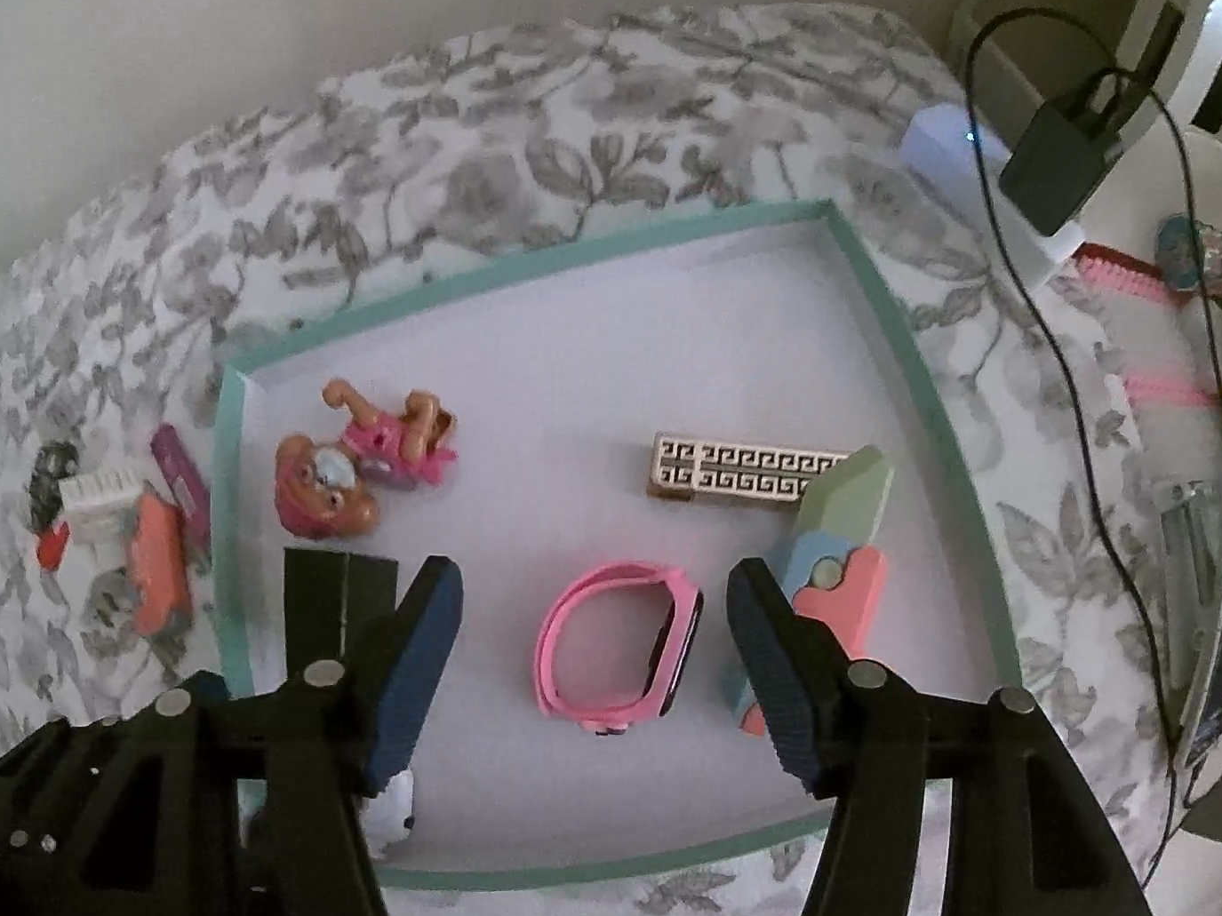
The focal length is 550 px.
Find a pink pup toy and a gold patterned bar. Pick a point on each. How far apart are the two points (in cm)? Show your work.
Pink pup toy: pixel (354, 473), depth ≈ 19.4 cm
Gold patterned bar: pixel (745, 477), depth ≈ 18.4 cm
Gap across the image ≈ 14.3 cm
Depth gap = 19.4 - 18.4 = 1.0 cm
Straight-line distance = sqrt(gap across the image^2 + depth gap^2) = sqrt(14.3^2 + 1.0^2) = 14.3 cm
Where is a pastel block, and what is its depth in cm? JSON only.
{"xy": [834, 561], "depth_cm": 15.9}
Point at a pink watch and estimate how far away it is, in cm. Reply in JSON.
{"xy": [620, 655], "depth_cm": 18.1}
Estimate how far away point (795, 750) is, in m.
0.067
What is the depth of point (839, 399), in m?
0.205
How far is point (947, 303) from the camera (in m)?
0.217
